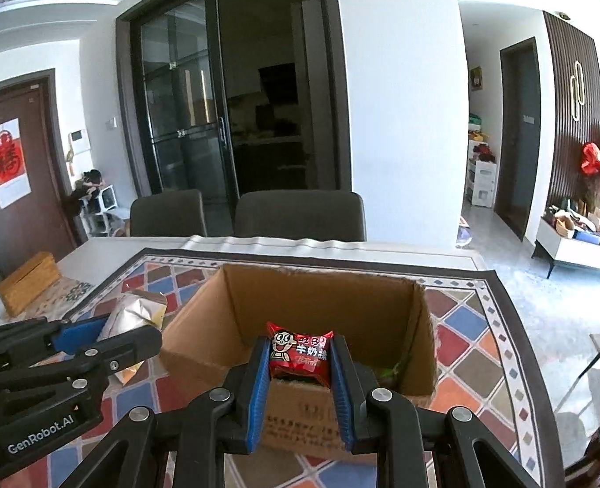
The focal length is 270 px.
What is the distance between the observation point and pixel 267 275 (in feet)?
1.004

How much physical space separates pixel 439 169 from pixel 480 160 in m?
2.261

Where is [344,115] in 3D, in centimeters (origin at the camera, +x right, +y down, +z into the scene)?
(21.2, -62.8, 120.5)

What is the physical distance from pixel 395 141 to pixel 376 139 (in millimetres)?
96

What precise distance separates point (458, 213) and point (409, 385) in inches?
51.66

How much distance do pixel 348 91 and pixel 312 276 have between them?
1.171 metres

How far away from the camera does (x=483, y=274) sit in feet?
1.640

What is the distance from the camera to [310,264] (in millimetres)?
598

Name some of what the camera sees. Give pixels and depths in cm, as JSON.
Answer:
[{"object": "red candy packet", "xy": [299, 355], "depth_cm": 10.4}]

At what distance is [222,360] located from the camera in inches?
12.46

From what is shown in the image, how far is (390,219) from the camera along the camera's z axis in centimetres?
139.0

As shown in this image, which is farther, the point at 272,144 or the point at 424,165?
the point at 272,144

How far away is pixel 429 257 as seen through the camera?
1.914ft

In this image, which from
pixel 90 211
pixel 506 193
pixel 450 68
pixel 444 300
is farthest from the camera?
pixel 506 193

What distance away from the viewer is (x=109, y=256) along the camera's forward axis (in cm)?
75.2

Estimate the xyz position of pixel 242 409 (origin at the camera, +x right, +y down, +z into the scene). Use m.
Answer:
(-0.016, 0.046, 0.065)

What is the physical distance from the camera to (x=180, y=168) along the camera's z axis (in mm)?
1747

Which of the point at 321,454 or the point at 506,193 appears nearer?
the point at 321,454
